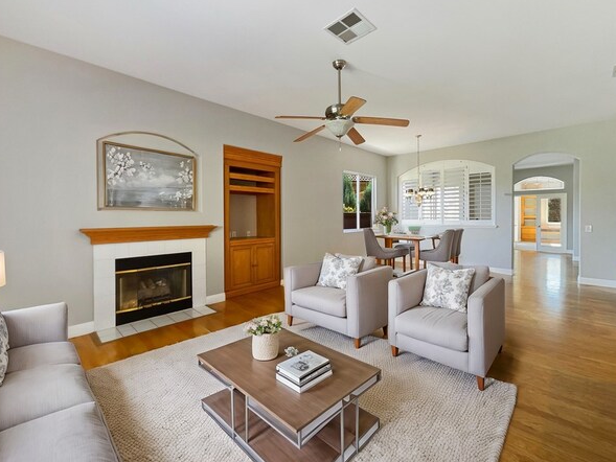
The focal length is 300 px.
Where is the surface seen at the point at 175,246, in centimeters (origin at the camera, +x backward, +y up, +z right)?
(-409, -21, -182)

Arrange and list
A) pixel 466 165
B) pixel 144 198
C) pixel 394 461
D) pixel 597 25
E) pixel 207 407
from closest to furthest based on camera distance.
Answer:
pixel 394 461 → pixel 207 407 → pixel 597 25 → pixel 144 198 → pixel 466 165

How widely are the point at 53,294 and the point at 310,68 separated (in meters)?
3.73

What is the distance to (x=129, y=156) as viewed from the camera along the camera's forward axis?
144 inches

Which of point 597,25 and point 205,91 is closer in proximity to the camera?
point 597,25

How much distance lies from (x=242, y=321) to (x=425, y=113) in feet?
14.1

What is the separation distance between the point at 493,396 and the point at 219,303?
11.8 ft

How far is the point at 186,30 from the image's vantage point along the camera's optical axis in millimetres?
2704

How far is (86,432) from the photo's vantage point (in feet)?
4.14

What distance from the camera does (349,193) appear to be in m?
7.45

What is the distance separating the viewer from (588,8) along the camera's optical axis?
2398 mm

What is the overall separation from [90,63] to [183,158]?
1.39 metres

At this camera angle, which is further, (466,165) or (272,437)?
(466,165)

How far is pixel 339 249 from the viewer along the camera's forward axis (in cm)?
690

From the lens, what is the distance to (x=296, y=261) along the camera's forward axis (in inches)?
231

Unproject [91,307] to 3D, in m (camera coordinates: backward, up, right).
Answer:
(-3.45, -0.88, -2.50)

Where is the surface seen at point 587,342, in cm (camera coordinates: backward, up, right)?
(-306, -114, 286)

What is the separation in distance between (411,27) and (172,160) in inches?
127

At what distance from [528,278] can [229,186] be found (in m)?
6.15

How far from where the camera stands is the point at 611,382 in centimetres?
236

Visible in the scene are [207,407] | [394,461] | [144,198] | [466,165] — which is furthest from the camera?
[466,165]

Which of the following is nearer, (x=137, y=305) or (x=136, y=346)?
(x=136, y=346)

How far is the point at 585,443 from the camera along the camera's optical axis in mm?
1753
